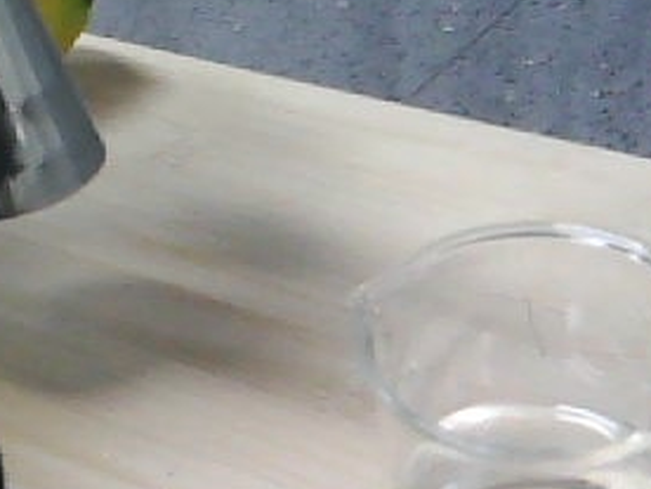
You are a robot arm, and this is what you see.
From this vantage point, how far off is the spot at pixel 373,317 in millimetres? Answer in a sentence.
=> That's 176 mm.
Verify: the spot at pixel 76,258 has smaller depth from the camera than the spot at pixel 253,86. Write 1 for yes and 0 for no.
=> 1
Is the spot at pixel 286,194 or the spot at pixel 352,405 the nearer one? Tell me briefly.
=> Should be the spot at pixel 352,405.
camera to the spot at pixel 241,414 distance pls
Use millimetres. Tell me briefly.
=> Approximately 227 mm.
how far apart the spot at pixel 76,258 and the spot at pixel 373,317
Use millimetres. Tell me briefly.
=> 119 mm or so.
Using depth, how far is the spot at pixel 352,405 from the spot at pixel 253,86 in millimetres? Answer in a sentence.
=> That's roughly 143 mm.
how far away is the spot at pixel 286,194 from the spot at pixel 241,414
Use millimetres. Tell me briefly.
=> About 79 mm.
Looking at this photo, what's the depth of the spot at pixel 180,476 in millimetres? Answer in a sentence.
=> I'd estimate 215 mm.
